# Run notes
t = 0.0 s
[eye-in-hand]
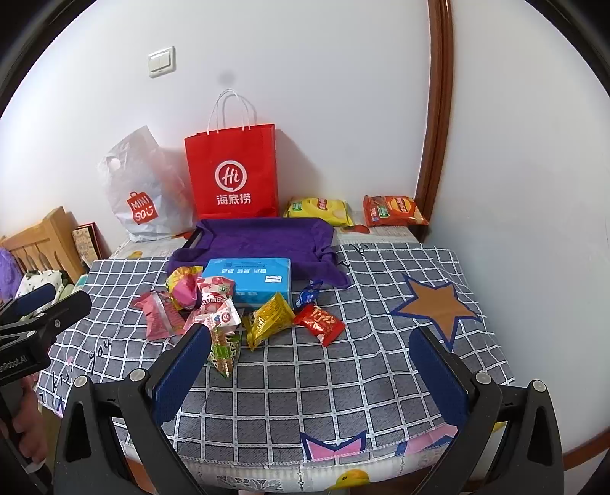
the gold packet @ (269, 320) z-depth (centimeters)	32.5
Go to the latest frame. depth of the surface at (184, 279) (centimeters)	35.9
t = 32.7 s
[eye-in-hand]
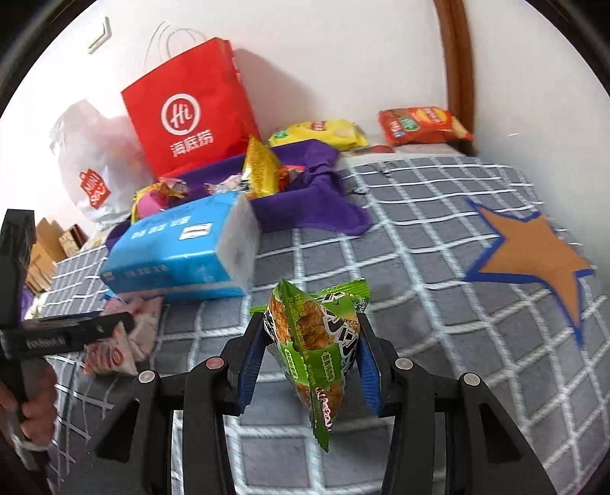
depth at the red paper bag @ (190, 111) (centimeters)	32.0
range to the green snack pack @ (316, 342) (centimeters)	8.5
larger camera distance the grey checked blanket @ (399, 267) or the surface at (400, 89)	surface at (400, 89)
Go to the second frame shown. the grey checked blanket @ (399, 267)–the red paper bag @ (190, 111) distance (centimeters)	42.1
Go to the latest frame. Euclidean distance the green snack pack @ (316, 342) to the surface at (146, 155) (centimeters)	50.8
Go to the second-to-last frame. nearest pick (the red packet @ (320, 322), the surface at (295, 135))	red packet @ (320, 322)
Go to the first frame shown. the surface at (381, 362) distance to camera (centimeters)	29.9
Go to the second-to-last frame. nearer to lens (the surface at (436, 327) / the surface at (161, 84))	surface at (436, 327)
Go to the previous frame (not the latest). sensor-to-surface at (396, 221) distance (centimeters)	65.8
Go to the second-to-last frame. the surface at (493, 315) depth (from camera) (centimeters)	40.9
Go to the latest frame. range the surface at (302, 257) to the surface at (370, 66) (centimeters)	45.9
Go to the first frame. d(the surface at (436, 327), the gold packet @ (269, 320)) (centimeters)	27.5
